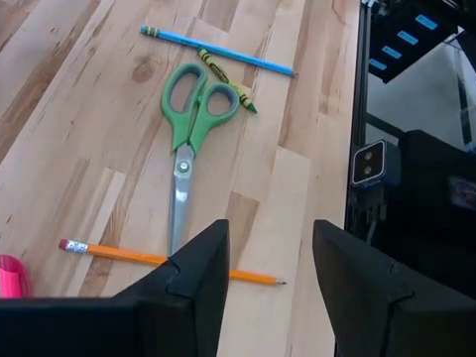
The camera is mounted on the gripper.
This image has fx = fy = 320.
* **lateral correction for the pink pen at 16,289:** Left
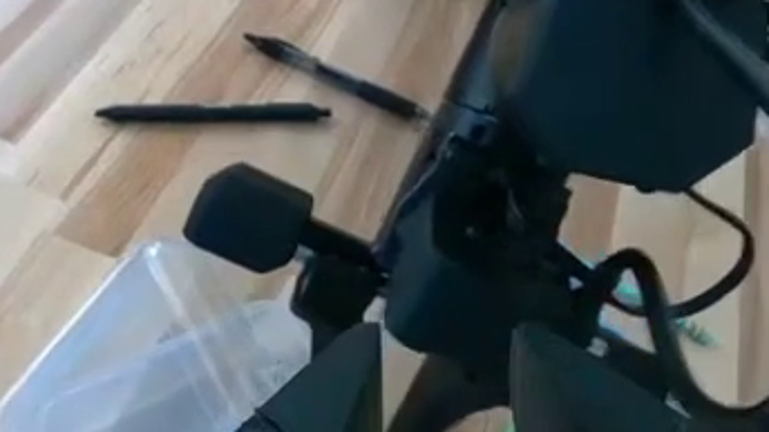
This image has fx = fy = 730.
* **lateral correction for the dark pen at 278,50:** Left
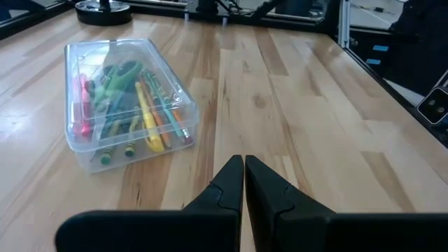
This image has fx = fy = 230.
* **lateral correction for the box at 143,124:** Left
